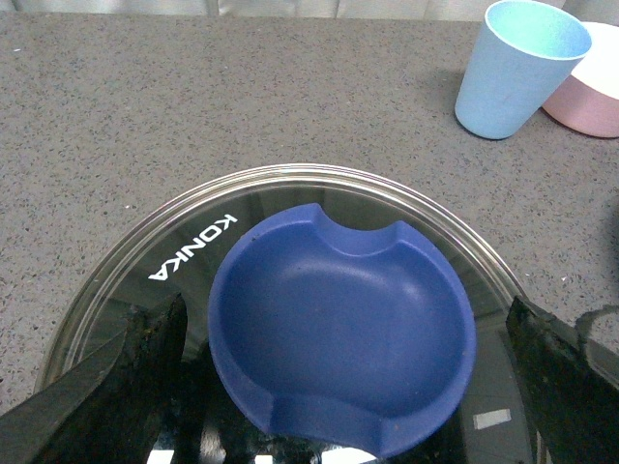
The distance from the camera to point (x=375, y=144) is 12.2 inches.
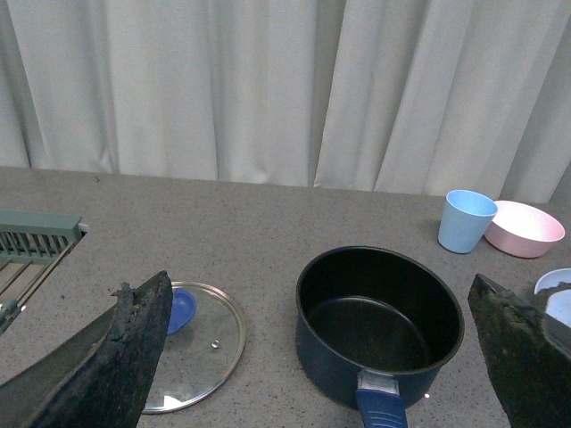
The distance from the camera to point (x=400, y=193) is 28.9 inches.
